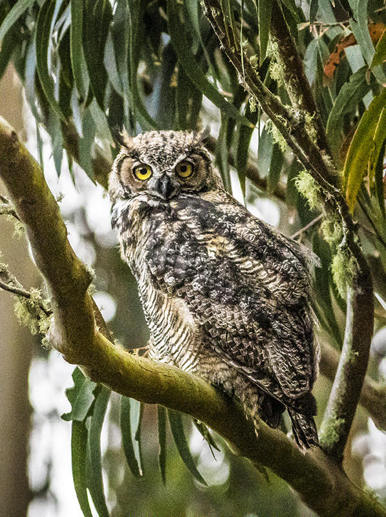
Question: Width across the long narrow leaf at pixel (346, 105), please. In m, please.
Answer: 0.030 m, roughly.

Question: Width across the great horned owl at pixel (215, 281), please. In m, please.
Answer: 0.229 m, roughly.

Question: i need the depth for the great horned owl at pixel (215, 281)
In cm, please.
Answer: About 128.5 cm.

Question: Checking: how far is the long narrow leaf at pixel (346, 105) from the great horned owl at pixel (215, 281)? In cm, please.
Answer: roughly 31.2 cm

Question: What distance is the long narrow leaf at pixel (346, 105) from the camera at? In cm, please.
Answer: I'd estimate 130.0 cm.

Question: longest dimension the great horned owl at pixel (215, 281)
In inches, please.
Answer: My estimate is 20.1 in.

